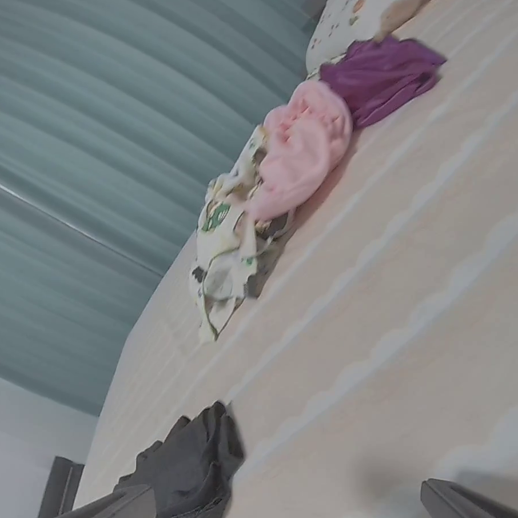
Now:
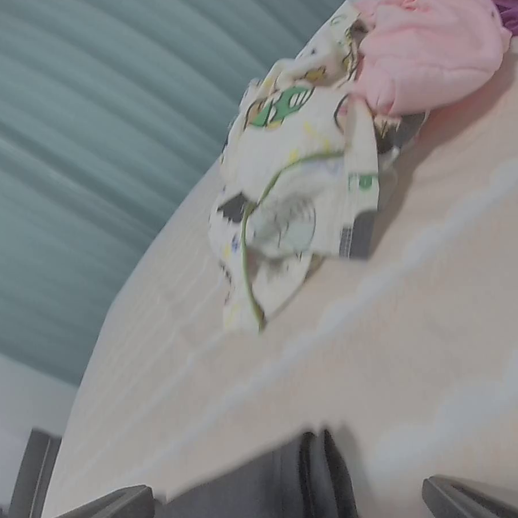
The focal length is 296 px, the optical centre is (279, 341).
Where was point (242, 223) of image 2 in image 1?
[201, 283]
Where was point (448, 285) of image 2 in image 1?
[277, 307]
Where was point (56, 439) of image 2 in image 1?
[78, 465]
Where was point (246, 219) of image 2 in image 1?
[203, 280]
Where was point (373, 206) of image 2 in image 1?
[254, 272]
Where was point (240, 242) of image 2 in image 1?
[201, 293]
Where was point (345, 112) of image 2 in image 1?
[239, 225]
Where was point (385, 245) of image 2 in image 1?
[264, 289]
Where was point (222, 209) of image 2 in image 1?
[194, 273]
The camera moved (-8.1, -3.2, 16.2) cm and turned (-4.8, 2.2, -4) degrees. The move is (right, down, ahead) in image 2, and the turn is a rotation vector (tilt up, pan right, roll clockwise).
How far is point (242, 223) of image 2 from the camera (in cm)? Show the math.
Same point in image 1: (201, 283)
Lens distortion: too large to triangulate
Depth by eye: about 19.2 cm
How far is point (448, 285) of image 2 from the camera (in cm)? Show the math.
Same point in image 1: (277, 307)
Lens distortion: too large to triangulate
Depth by eye: about 11.3 cm
